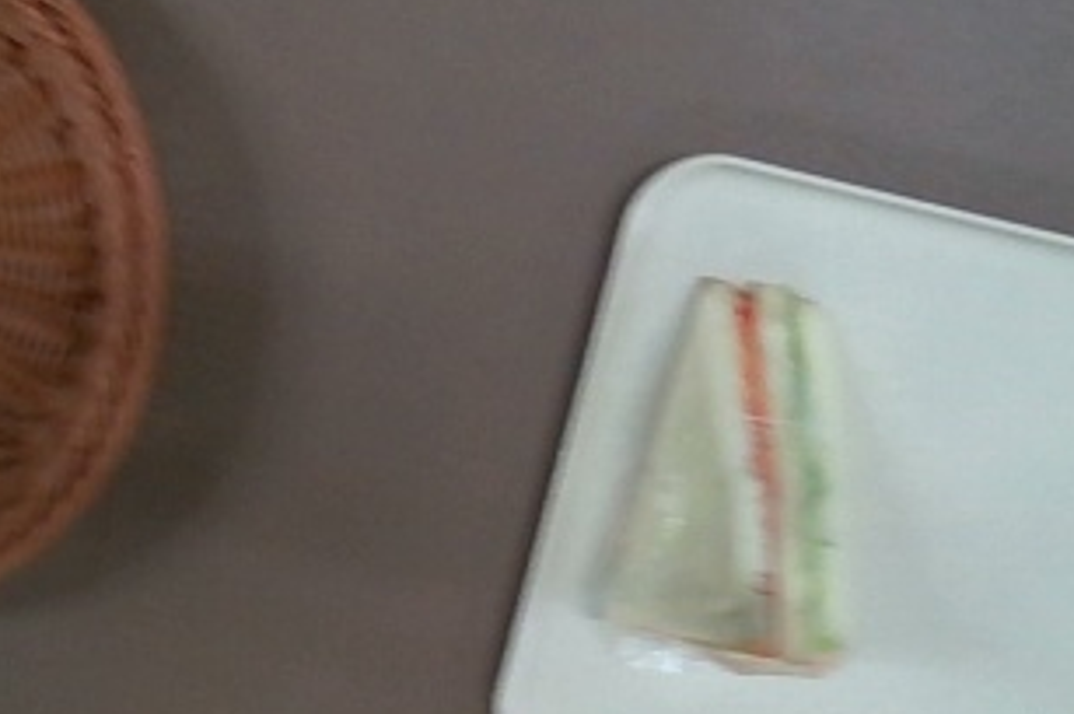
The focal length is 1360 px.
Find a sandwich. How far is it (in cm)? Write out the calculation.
Pixel: (739, 481)
Edge pixels: (722, 281), (722, 656)
Apparent size = 656 − 281 = 375 px
Actual size ≈ 15.2 cm
Depth = focal length × actual size ÷ apparent size = 1360 × 15.2 ÷ 375 = 55.1 cm
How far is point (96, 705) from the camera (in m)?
0.585
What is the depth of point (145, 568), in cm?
56.9
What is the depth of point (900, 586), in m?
0.538
